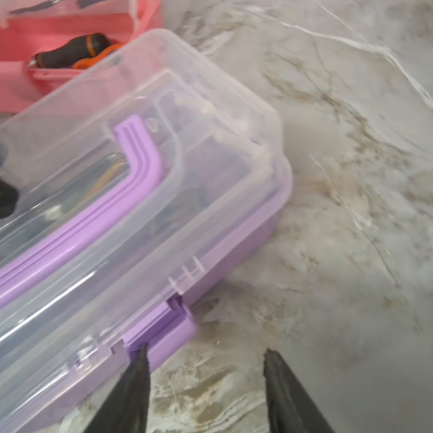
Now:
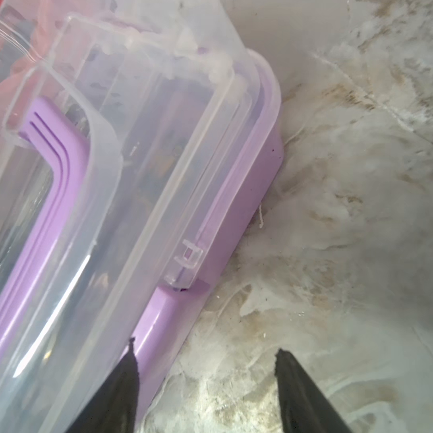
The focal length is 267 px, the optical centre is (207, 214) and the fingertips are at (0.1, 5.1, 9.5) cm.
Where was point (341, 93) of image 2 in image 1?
[322, 188]
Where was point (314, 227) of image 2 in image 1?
[280, 270]
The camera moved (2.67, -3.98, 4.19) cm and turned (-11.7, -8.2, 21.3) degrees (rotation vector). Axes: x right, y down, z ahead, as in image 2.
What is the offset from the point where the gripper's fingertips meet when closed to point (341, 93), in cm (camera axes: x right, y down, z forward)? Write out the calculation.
In image 1: (322, 188)
Lens distortion: small, but non-square pixels can throw off triangulation
Estimated depth ≈ 18.5 cm
Right of the camera ≈ 9.3 cm
Down from the camera ≈ -7.8 cm
Offset = (right, down, depth) - fingertips = (9.3, -7.8, 18.5) - (0.1, 5.1, 9.5) = (9.2, -12.9, 9.0) cm
Would the fingertips close on that exact spot? no
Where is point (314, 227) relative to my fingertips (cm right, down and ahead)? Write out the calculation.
In image 1: (280, 270)
Lens distortion: small, but non-square pixels can throw off triangulation
Estimated depth ≈ 17.9 cm
Right of the camera = (x - centre x) × depth / focal length = (314 - 207) × 17.9 / 267 = 7.2 cm
Down from the camera = (y - centre y) × depth / focal length = (227 - 214) × 17.9 / 267 = 0.9 cm
Offset = (right, down, depth) - fingertips = (7.2, 0.9, 17.9) - (0.1, 5.1, 9.5) = (7.1, -4.2, 8.4) cm
Would the fingertips close on that exact spot? no
